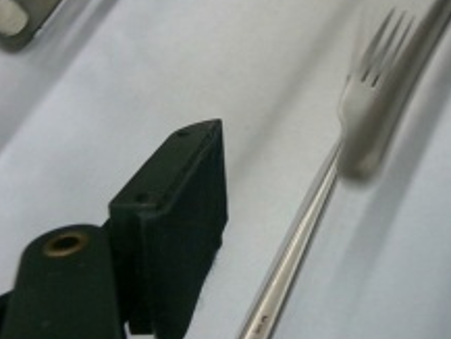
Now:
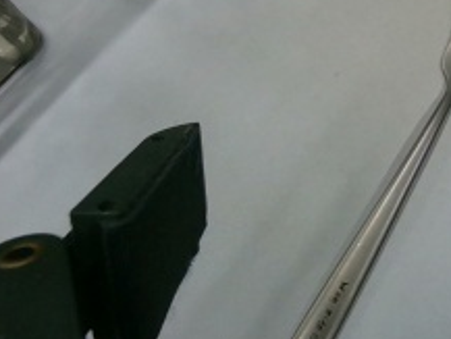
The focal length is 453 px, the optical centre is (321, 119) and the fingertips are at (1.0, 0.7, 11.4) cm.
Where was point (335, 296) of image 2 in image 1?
[258, 327]
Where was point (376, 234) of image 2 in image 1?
[288, 271]
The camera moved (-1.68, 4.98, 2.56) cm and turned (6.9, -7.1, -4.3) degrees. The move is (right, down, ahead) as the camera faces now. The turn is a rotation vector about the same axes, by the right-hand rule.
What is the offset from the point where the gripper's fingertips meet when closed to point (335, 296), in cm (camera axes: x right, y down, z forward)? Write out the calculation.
Match in image 1: (258, 327)
Lens distortion: small
Corrected for the turn = (258, 327) rotated by (-6.9, 7.1, 4.3) degrees = (294, 391)
Shift in y = 391 - 296 = 95 px
Pixels from centre = 391 - 119 = 272 px
Depth = (focal length * move down - pixels from centre * move ahead) / shift = (453 * 4.98 - 272 * 2.56) / 95 = (2255.94 - 696.32) / 95 = 1559.62 / 95 = 16.4 cm
Right of the camera = (x - centre x) * depth / focal length = (335 - 321) * 16.4 / 453 = 0.5 cm
Down from the camera = (y - centre y) * depth / focal length = (296 - 119) * 16.4 / 453 = 6.4 cm
From the fingertips = (right, down, depth) - fingertips = (0.5, 6.4, 16.4) - (1.0, 0.7, 11.4) = (-0.5, 5.7, 5.0) cm
If I closed now, would that point be between the fingertips? no
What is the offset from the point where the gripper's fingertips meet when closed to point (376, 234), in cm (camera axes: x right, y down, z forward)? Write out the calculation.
Match in image 1: (288, 271)
Lens distortion: small
Corrected for the turn = (288, 271) rotated by (-6.9, 7.1, 4.3) degrees = (330, 333)
Shift in y = 333 - 234 = 99 px
Pixels from centre = 333 - 119 = 214 px
Depth = (focal length * move down - pixels from centre * move ahead) / shift = (453 * 4.98 - 214 * 2.56) / 99 = (2255.94 - 547.84) / 99 = 1708.1 / 99 = 17.3 cm
Right of the camera = (x - centre x) * depth / focal length = (376 - 321) * 17.3 / 453 = 2.1 cm
Down from the camera = (y - centre y) * depth / focal length = (234 - 119) * 17.3 / 453 = 4.4 cm
From the fingertips = (right, down, depth) - fingertips = (2.1, 4.4, 17.3) - (1.0, 0.7, 11.4) = (1.1, 3.7, 5.9) cm
If I closed now, would that point be between the fingertips? no
